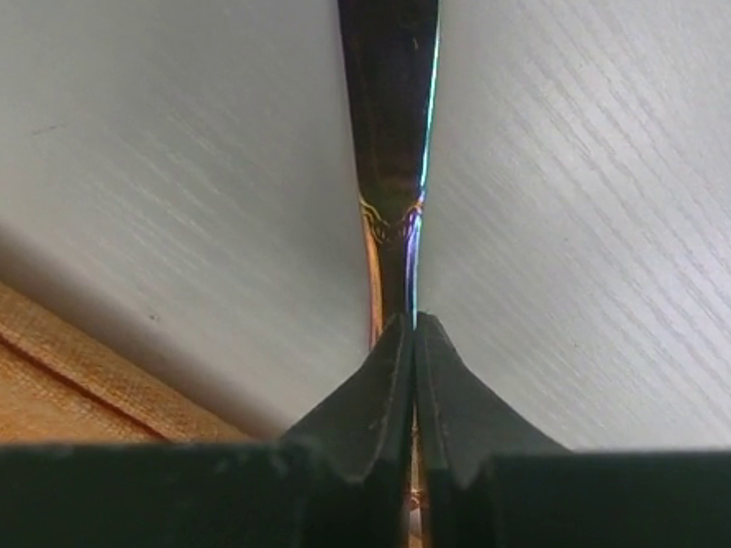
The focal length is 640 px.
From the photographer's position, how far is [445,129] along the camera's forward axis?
0.13 metres

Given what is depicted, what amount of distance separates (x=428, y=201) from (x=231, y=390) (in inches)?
3.10

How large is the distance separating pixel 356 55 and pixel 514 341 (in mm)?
82

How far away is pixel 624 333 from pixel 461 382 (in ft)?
0.26

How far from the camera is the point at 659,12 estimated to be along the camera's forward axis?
115 mm

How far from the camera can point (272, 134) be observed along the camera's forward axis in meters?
0.14

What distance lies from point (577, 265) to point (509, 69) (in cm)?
5.1

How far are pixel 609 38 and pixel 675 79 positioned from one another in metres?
0.02

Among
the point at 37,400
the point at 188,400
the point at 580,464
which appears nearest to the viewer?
the point at 580,464

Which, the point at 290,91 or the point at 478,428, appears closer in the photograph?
the point at 478,428

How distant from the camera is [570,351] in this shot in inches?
6.46

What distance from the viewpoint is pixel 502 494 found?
36mm

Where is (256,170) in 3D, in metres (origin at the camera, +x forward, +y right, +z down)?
(0.141, -0.023, -0.022)

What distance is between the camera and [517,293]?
15.4 cm

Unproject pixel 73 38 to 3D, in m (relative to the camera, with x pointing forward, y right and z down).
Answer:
(0.127, -0.056, -0.046)

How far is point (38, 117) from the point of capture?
0.14m

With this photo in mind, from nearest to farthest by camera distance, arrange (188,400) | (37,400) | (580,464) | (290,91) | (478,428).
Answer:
1. (580,464)
2. (478,428)
3. (290,91)
4. (37,400)
5. (188,400)

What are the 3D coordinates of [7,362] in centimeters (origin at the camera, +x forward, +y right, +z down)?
(14.7, -7.8, 1.9)

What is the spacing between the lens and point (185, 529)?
32 mm

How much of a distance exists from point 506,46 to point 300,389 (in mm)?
104

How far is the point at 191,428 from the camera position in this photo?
16.6 cm

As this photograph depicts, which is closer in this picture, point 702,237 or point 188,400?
point 702,237

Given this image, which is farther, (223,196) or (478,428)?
(223,196)
